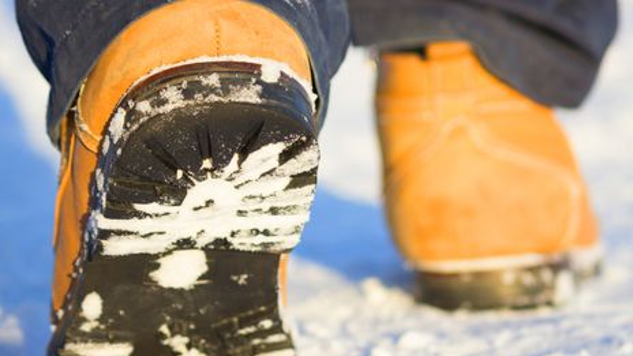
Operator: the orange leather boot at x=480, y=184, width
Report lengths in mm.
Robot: 102 mm
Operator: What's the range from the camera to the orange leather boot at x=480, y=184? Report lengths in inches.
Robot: 30.7 in
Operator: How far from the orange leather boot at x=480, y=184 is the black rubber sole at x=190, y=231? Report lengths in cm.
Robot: 26.0 cm
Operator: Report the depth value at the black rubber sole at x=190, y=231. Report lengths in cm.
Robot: 55.3 cm
